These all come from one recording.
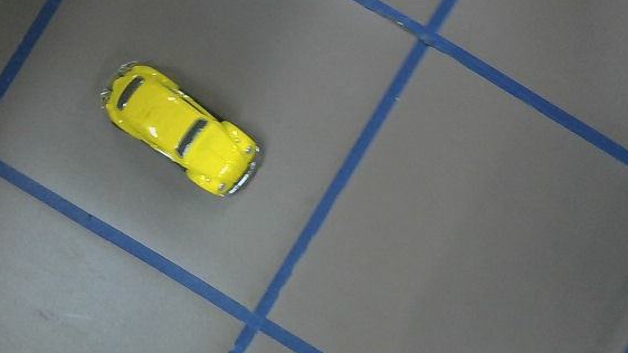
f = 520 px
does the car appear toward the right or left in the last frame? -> left
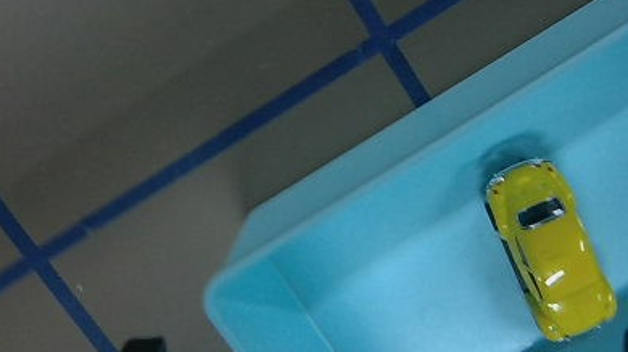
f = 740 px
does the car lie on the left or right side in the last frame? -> right
